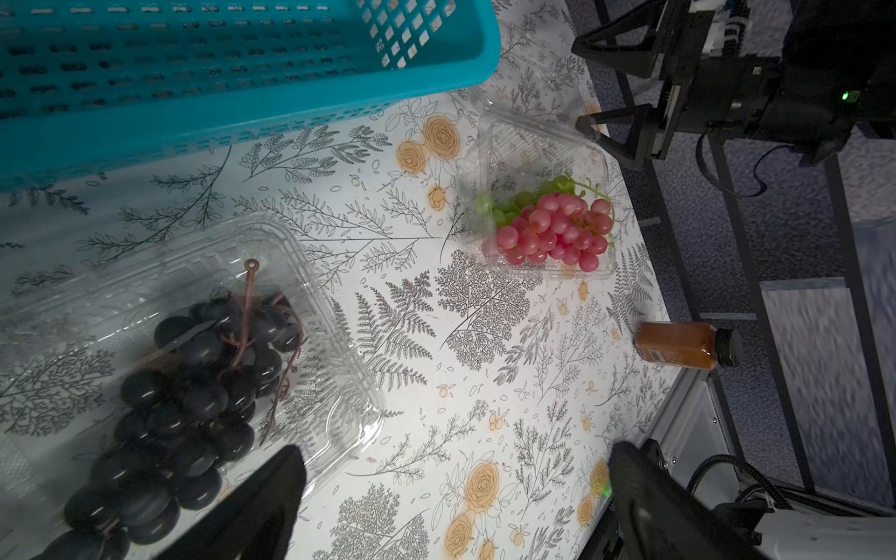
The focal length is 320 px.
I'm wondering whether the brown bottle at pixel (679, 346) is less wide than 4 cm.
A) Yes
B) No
B)
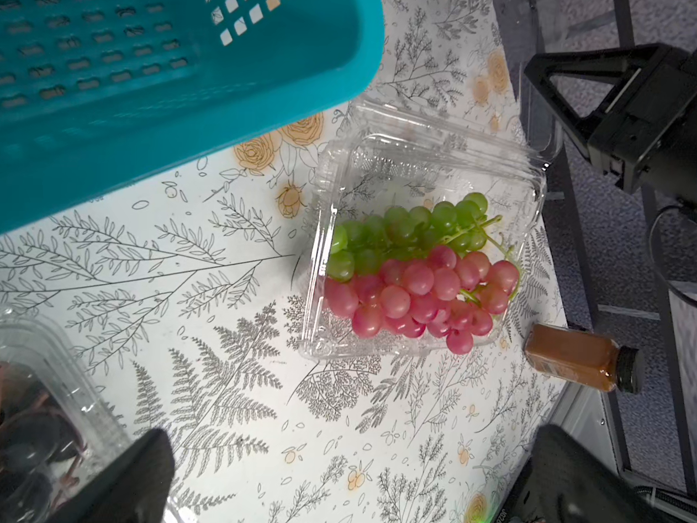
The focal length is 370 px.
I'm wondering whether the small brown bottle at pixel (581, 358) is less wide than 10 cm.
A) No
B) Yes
B)
